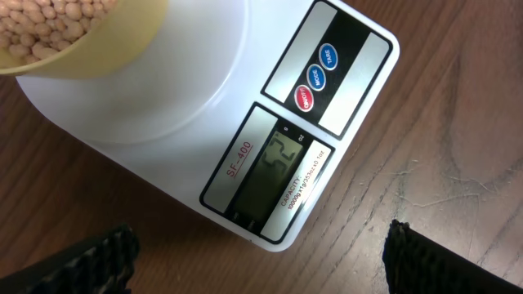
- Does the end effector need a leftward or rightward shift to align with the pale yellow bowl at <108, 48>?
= left
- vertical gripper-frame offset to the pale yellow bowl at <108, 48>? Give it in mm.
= 60 up
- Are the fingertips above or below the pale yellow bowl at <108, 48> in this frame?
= below
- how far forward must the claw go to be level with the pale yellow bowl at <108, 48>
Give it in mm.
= 52
